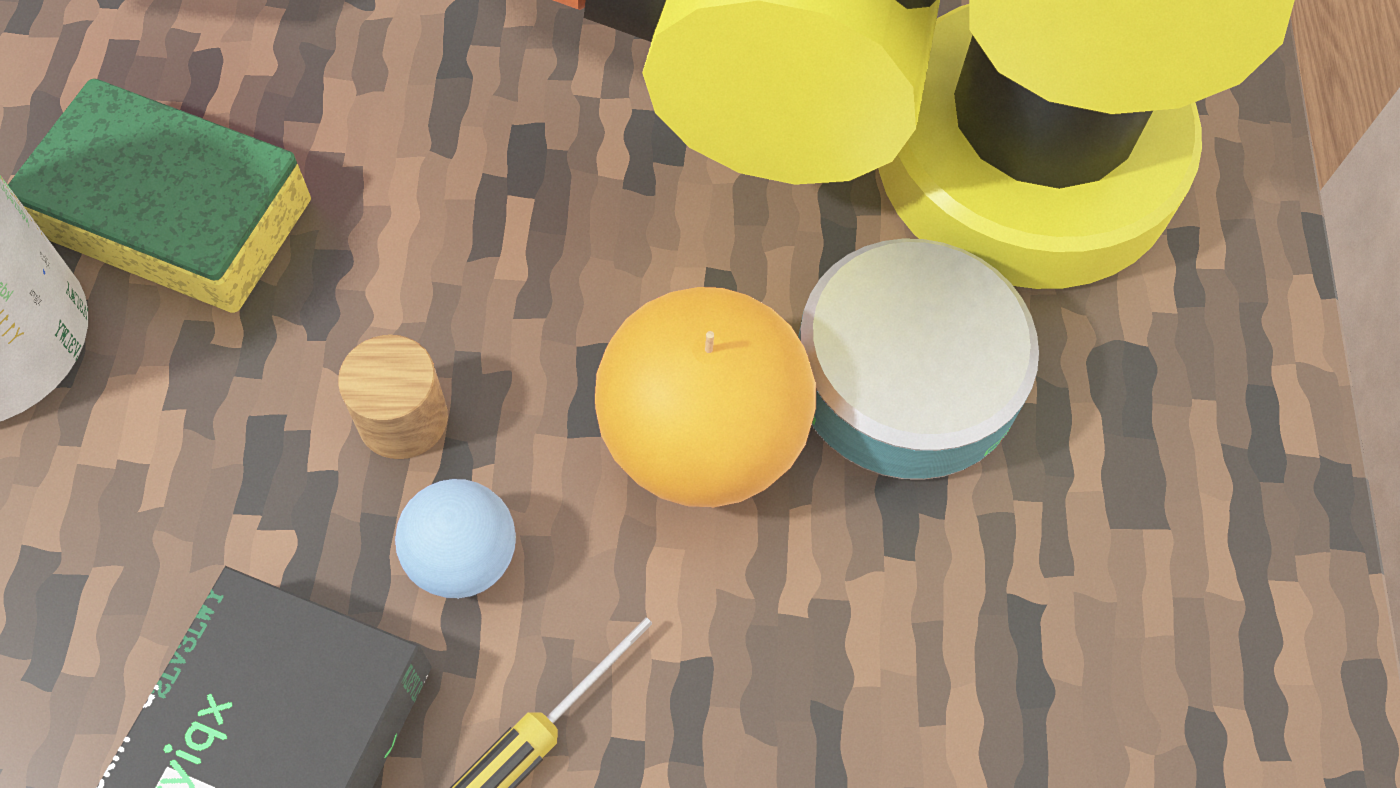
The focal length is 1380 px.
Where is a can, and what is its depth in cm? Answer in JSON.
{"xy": [917, 357], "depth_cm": 48.2}
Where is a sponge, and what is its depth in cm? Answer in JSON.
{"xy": [162, 194], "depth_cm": 50.6}
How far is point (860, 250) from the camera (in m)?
0.503
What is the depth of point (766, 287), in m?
0.533
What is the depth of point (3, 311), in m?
0.454
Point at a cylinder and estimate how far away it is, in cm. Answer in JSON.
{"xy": [393, 396], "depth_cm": 46.9}
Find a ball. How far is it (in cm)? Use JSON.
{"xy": [455, 538], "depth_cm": 44.4}
